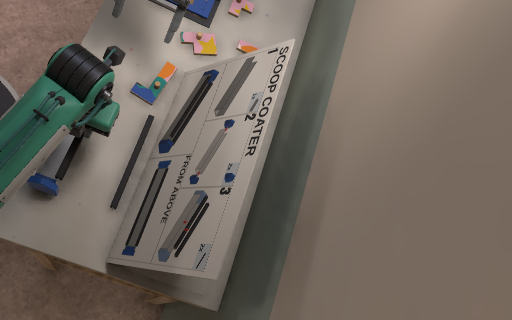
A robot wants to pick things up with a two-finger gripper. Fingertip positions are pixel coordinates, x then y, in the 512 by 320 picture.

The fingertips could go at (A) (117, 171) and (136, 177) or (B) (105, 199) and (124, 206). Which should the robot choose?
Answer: A

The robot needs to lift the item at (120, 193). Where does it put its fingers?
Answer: [[123, 157], [141, 164]]

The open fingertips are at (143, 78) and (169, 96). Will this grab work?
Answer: Yes

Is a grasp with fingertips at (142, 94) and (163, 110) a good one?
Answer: No

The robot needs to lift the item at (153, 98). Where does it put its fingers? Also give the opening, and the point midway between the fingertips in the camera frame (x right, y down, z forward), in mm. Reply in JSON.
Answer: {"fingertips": [[145, 76], [169, 94]], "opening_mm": 60, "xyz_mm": [-203, -154, 987]}

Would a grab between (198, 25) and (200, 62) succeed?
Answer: Yes

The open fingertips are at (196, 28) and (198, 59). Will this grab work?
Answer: Yes

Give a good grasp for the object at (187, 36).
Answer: [[197, 28], [200, 59]]

